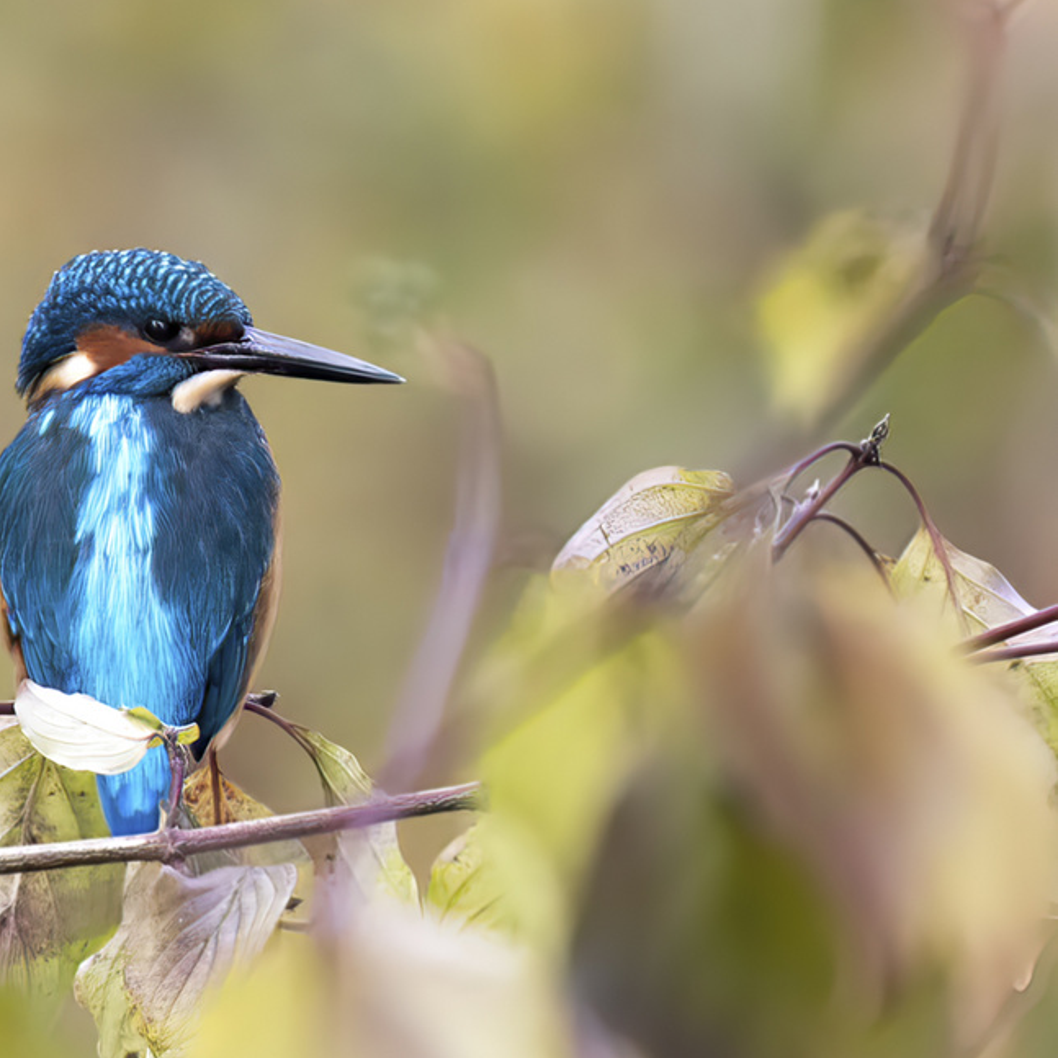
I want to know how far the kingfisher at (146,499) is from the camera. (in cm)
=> 54.6 cm
